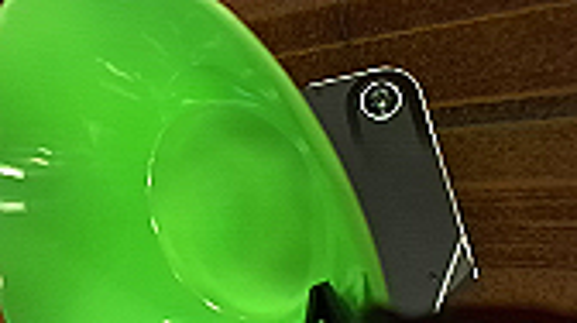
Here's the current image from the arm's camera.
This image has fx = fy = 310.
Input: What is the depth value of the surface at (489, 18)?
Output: 664 mm
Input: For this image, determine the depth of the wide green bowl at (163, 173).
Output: 171 mm
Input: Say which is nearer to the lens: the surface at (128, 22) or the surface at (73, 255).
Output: The surface at (128, 22)
